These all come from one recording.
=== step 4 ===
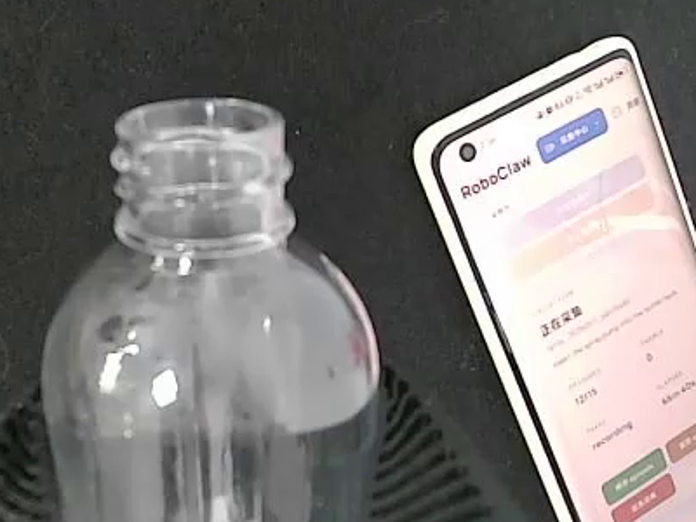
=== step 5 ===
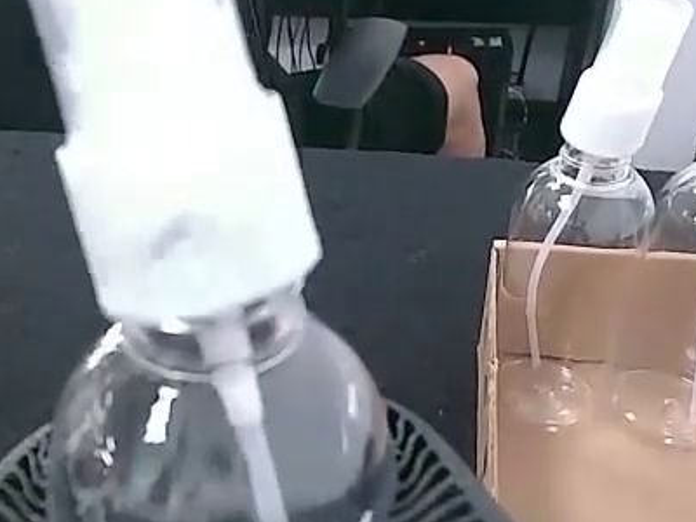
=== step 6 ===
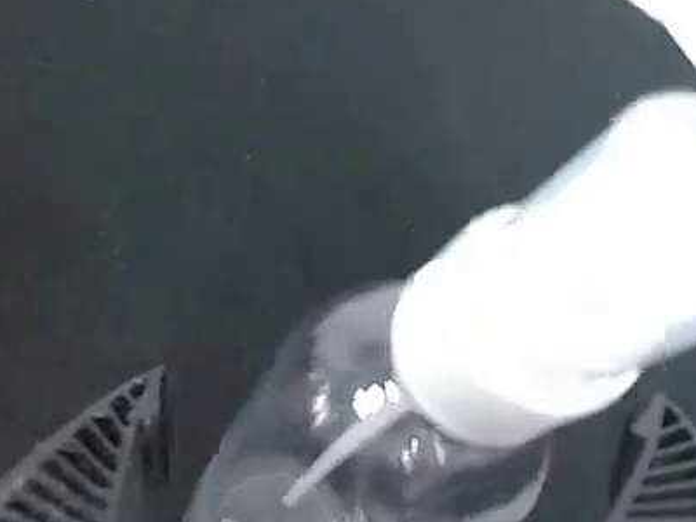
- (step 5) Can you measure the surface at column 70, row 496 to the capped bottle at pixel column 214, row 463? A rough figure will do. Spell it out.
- Two centimetres.
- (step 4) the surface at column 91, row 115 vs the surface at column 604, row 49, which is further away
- The surface at column 604, row 49.
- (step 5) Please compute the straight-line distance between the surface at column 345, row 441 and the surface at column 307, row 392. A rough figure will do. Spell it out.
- One centimetre.
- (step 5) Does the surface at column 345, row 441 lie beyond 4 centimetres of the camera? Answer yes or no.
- Yes.
